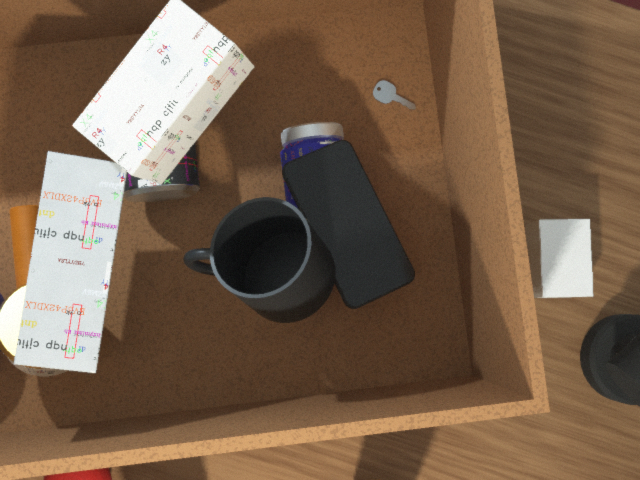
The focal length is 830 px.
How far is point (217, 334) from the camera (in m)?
0.817
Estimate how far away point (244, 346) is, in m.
0.817
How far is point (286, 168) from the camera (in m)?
0.757
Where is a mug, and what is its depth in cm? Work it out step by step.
Location: (269, 260)
Edge pixels: (220, 222), (329, 295)
Apparent span = √((329 - 220)² + (295 - 222)²) = 131 px
True span ≈ 11.3 cm
Depth = focal length · true span / apparent span = 830 · 11.3 / 131 = 71.6 cm
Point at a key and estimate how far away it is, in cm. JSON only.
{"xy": [390, 95], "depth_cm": 83.8}
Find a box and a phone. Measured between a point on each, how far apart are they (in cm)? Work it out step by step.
Box: at (560, 258), depth ≈ 78.4 cm
Phone: at (349, 222), depth ≈ 75.5 cm
Gap across the image ≈ 20.3 cm
Depth gap = 78.4 - 75.5 = 2.9 cm
Distance = √(gap across the image² + depth gap²) = √(20.3² + 2.9²) = 20.5 cm
